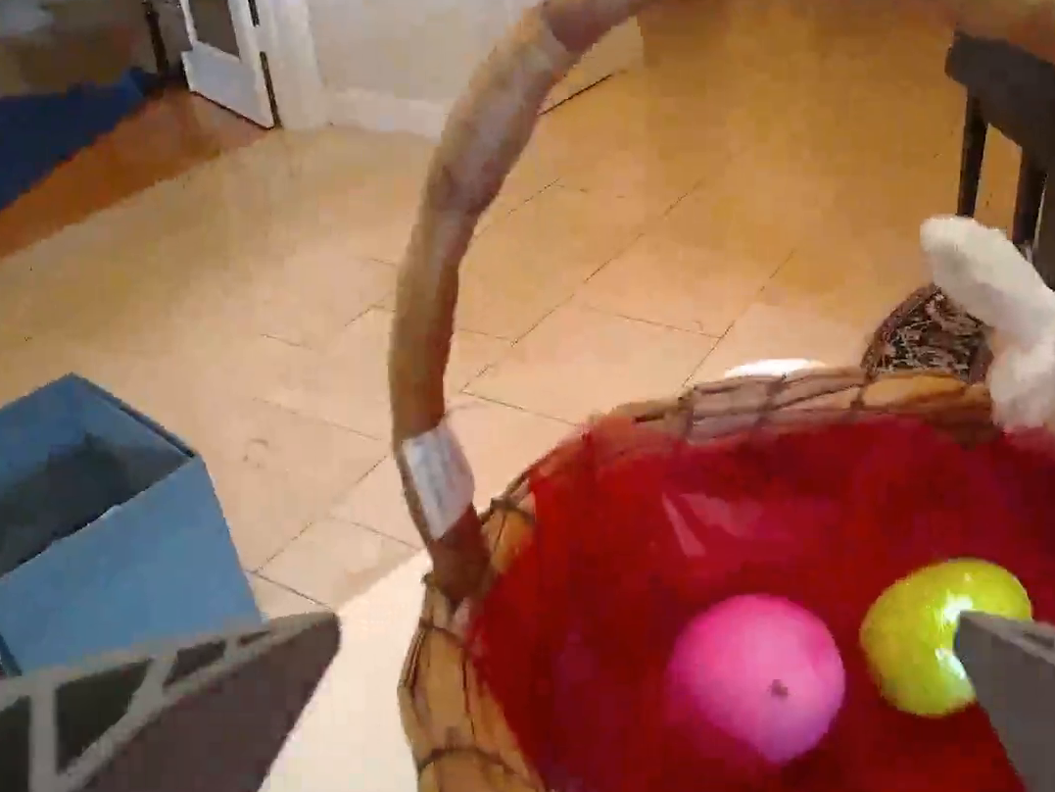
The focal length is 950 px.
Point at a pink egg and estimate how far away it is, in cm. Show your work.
Location: (755, 672)
Endpoints: (699, 614), (821, 738)
Size in the image = √((821 - 699)² + (738 - 614)²) = 174 px
Actual size ≈ 3.8 cm
Distance = focal length × actual size / size in the image = 950 × 3.8 / 174 = 20.7 cm
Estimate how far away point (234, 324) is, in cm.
217.7
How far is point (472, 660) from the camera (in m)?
0.239
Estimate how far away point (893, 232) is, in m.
2.473
